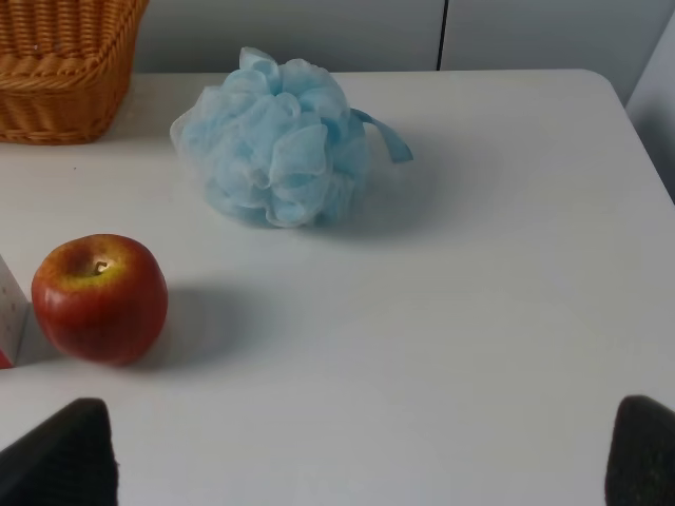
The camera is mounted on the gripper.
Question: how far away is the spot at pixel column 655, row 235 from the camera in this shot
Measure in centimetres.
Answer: About 49.0 cm

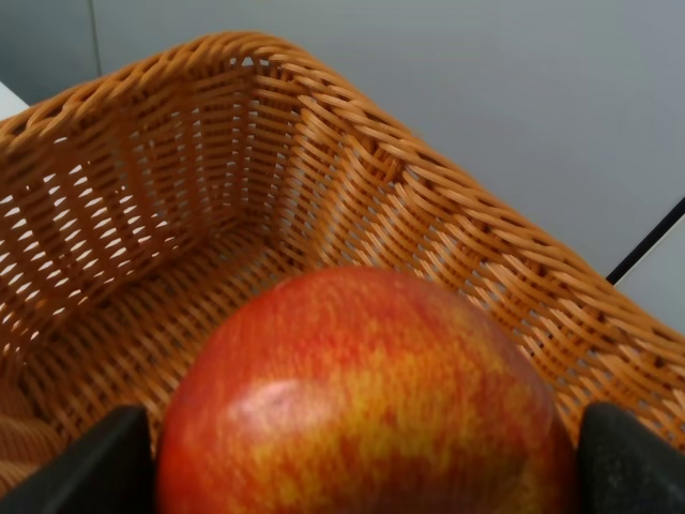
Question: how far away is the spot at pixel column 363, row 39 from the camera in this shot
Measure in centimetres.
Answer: About 43.8 cm

